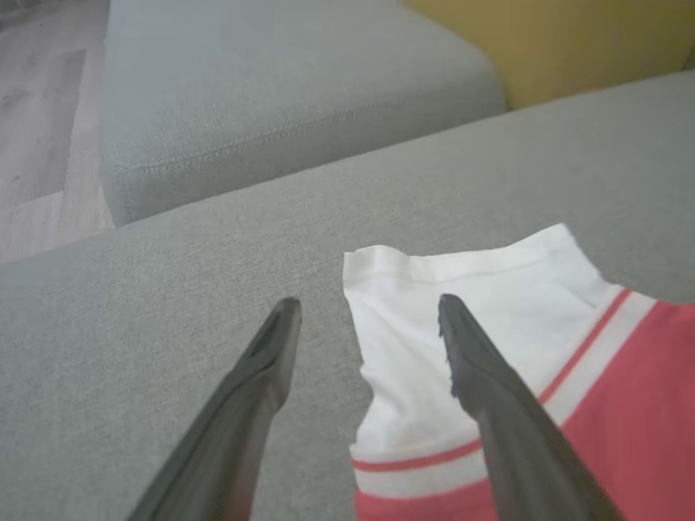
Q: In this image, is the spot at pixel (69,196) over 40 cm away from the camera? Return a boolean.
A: true
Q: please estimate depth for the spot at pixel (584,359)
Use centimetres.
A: approx. 15.0 cm
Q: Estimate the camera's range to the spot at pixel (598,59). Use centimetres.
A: approx. 46.2 cm
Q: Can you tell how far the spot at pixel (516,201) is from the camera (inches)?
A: approx. 9.3 in
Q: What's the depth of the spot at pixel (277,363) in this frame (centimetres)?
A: approx. 8.2 cm
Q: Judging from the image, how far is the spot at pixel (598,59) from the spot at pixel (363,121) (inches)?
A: approx. 13.3 in
